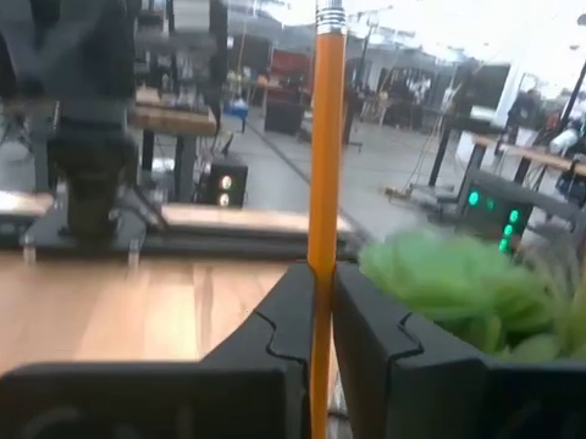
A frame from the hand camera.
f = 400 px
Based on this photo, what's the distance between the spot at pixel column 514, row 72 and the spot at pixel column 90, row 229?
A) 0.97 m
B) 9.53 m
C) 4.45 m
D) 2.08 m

C

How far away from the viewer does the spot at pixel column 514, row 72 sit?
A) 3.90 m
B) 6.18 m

A

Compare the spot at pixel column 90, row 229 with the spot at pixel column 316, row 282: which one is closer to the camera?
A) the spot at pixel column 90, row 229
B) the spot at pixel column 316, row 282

B

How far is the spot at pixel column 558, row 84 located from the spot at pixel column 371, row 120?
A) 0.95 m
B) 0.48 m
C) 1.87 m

C

